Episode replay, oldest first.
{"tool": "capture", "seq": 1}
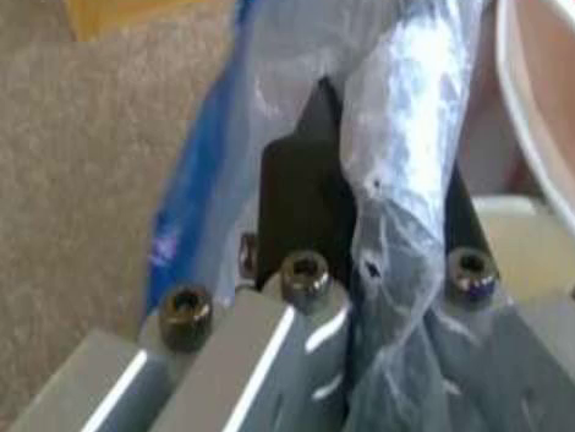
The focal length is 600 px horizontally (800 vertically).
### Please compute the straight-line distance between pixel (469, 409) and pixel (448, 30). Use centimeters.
5.1

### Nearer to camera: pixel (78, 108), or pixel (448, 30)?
pixel (448, 30)

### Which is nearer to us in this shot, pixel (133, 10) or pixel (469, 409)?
pixel (469, 409)

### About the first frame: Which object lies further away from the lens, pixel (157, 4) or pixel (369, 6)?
pixel (157, 4)

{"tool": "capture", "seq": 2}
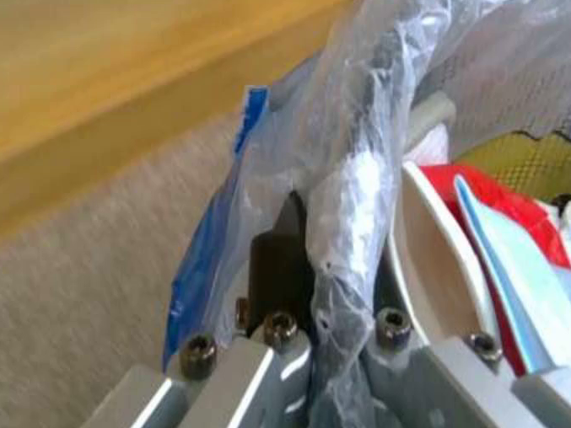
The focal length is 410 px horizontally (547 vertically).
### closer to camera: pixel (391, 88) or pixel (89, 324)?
pixel (391, 88)

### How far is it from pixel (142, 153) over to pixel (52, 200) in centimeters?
10.3

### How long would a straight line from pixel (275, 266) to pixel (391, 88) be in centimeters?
5.0

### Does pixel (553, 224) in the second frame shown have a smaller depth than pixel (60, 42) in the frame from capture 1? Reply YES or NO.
YES

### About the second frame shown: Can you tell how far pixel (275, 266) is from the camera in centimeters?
11.3

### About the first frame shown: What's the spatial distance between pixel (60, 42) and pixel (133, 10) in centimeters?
6.1

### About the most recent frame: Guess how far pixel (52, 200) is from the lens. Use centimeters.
39.9

